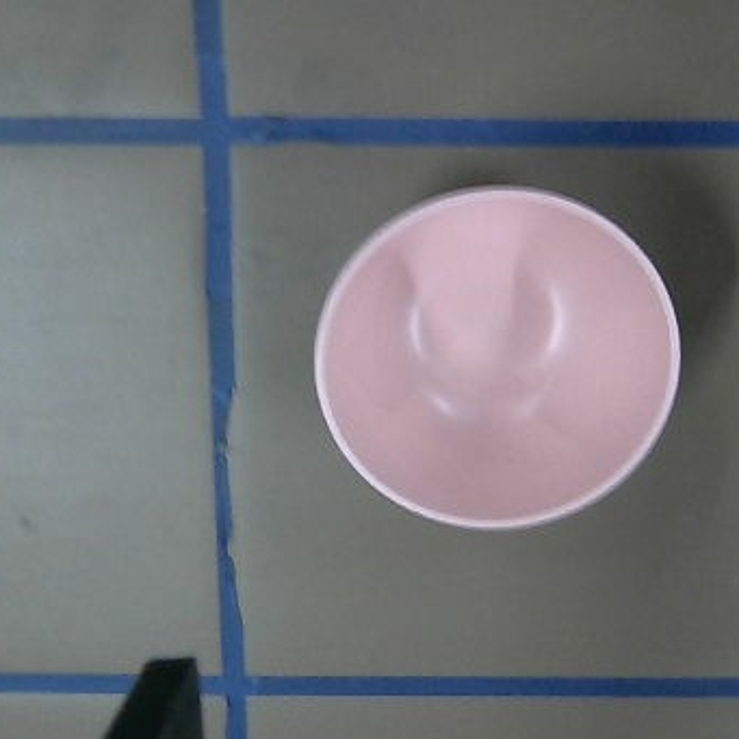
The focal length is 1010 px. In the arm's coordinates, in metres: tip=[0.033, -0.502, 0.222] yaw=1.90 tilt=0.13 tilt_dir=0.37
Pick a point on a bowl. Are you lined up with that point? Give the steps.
Bowl: pixel (497, 332)
Going straight down, the gripper lands at: (457, 326)
Error right in the image ≈ 0.015 m
Error up in the image ≈ -0.003 m
Image right, in the arm's axes = (cos(yaw), sin(yaw)) = (cos(1.90), sin(1.90)) = (-0.323, 0.946)
Image up, in the arm's axes = (-sin(yaw), cos(yaw)) = (-0.946, -0.323)
Move = error right × image right + error up × image up = 0.015 × (-0.323, 0.946) + (-0.003) × (-0.946, -0.323) = (-0.002, 0.015) m
New position = tip + move = (0.033, -0.502) + (-0.002, 0.015) = (0.031, -0.487) m
Length of the move = √((-0.002)² + 0.015²) = 0.015 m
Lined up (within 0.02 m)? 0.015 < 0.02, so yes
